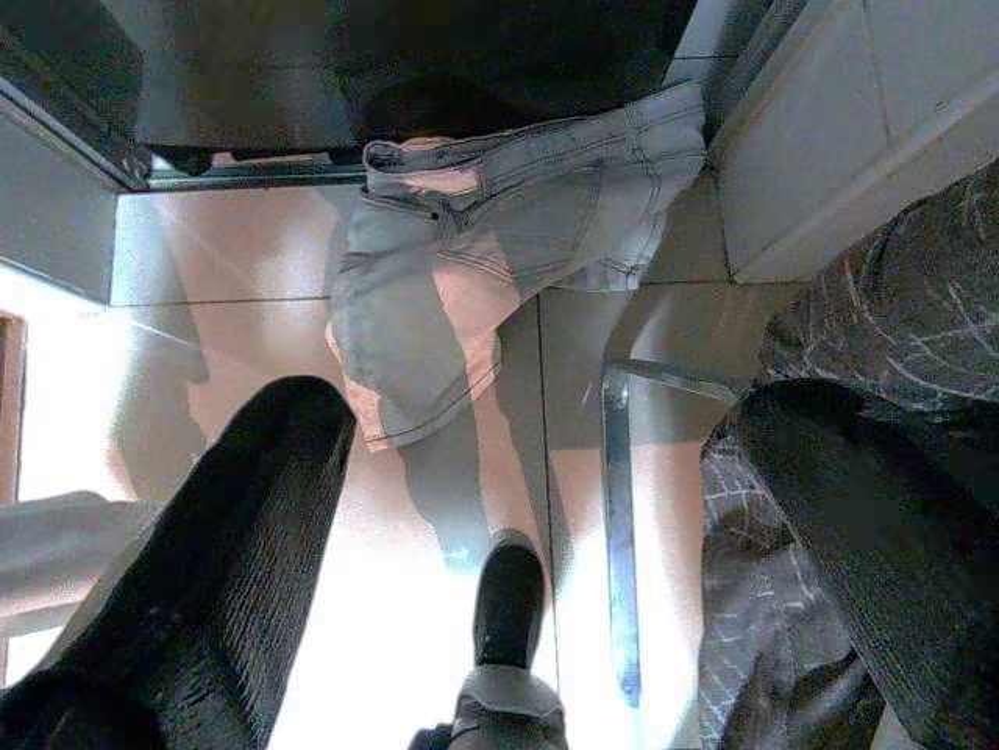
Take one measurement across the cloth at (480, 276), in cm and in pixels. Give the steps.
Physical size ≈ 33.0 cm
Edge pixels: (331, 304), (657, 243)
Size in pixels = sqrt((657 - 331)^2 + (304 - 243)^2) = 332 px
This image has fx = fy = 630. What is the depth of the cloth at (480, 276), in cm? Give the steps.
Depth = focal length * physical size / size in pixels = 630 * 33.0 / 332 = 62.6 cm
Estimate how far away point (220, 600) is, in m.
0.060
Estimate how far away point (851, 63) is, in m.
0.419
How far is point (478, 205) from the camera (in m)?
0.640
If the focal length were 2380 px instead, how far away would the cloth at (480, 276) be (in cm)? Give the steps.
Depth = focal length * physical size / size in pixels = 2380 * 33.0 / 332 = 236.6 cm
